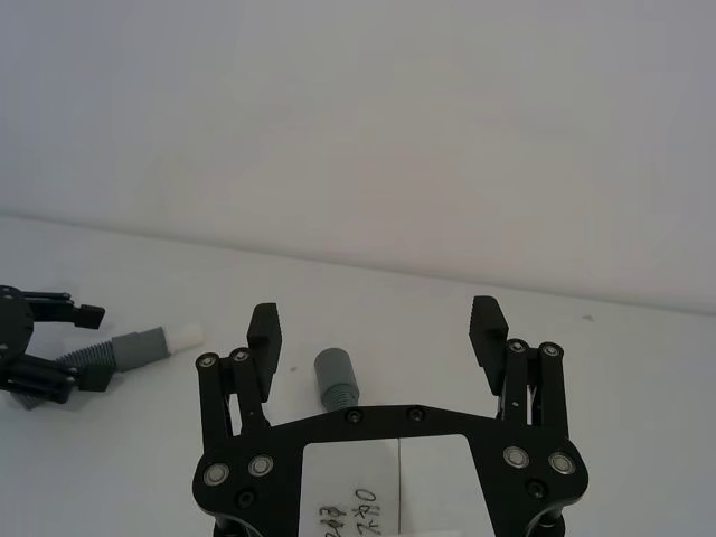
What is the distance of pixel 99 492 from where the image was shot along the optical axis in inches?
10.04

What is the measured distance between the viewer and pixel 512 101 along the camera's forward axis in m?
0.354

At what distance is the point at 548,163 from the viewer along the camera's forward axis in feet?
1.233

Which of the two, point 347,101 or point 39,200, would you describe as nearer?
point 347,101

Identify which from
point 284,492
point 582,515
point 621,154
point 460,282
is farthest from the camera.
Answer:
point 460,282

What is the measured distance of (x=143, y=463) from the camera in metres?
0.271

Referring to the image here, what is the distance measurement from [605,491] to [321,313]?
24.6 centimetres

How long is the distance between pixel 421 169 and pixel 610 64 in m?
0.164

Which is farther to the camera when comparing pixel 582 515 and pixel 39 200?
pixel 39 200

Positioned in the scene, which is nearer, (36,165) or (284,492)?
(284,492)

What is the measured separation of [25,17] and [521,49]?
17.26 inches

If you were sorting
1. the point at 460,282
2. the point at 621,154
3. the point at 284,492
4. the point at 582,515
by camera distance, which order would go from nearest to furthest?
the point at 284,492, the point at 582,515, the point at 621,154, the point at 460,282

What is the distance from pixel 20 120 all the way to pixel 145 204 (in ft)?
0.490

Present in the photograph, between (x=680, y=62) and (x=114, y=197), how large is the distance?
0.548m

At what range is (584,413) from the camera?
12.54 inches

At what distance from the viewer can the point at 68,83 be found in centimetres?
42.6

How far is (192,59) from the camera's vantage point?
39.1 centimetres

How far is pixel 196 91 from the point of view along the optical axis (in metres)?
0.406

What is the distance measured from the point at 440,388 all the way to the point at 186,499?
18.5cm

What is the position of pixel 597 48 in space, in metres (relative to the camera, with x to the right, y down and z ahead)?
(0.176, -0.163, 0.322)

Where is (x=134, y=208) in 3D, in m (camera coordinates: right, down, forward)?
(-0.257, -0.068, 0.498)

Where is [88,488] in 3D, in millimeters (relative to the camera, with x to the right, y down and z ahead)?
(-160, 130, 257)

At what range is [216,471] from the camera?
4.18 inches
